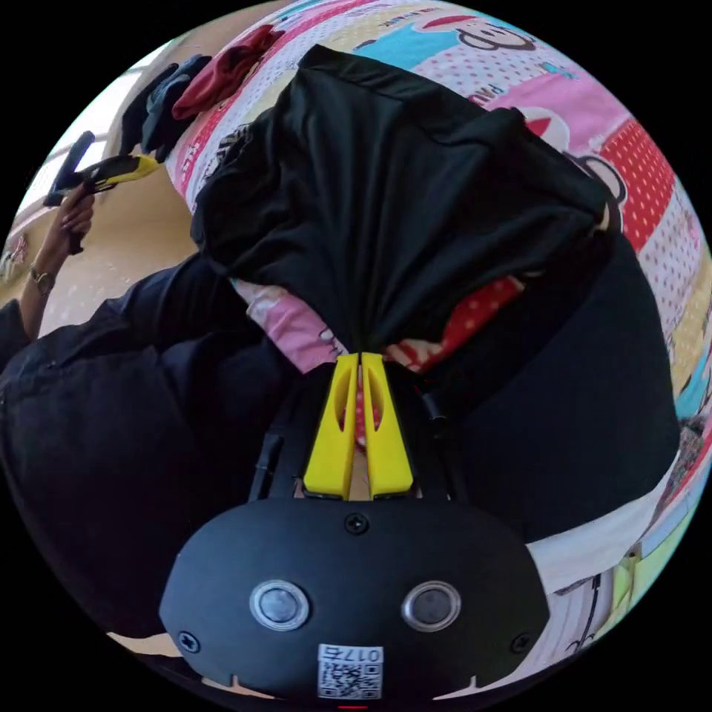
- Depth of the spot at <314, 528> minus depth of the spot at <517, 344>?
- About -0.072m.
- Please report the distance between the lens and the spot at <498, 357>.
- About 0.122m.
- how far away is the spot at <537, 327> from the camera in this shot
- About 0.105m.
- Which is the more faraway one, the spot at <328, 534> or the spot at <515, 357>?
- The spot at <515, 357>.
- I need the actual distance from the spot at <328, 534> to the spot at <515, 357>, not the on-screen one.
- About 0.147m.
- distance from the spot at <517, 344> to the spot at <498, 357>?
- About 0.016m.
